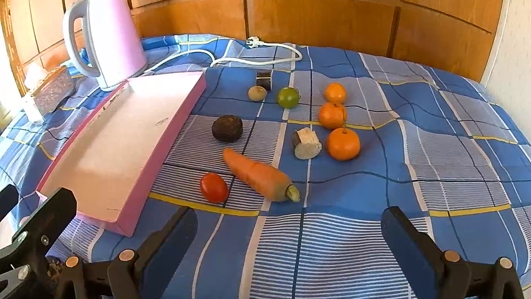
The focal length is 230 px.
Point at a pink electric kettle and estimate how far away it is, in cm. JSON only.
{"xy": [117, 57], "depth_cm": 36.6}
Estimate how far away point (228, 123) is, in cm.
27.7
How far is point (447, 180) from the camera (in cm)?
23.2
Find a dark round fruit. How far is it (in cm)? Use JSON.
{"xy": [227, 128], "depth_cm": 27.2}
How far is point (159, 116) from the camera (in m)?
0.311
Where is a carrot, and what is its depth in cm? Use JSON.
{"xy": [271, 183], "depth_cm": 20.4}
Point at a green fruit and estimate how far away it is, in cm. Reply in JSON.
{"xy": [288, 97], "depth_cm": 33.0}
